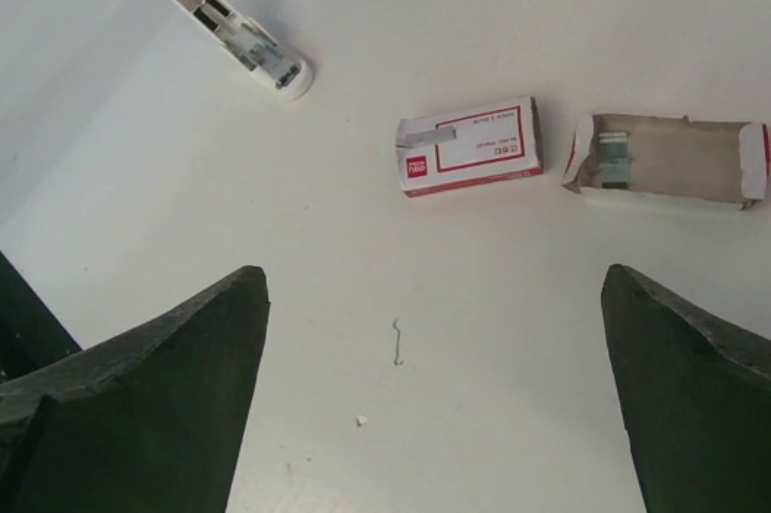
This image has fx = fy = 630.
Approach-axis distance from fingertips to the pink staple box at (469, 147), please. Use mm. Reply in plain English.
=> In the gripper's forward direction, the gap from the tips to the pink staple box measures 126 mm.
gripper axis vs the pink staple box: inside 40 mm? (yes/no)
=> No
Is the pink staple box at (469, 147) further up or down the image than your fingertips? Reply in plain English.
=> In the image, the pink staple box at (469, 147) appears further up.
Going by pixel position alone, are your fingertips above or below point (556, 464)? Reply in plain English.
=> The fingertips appear above point (556, 464) in the camera image.
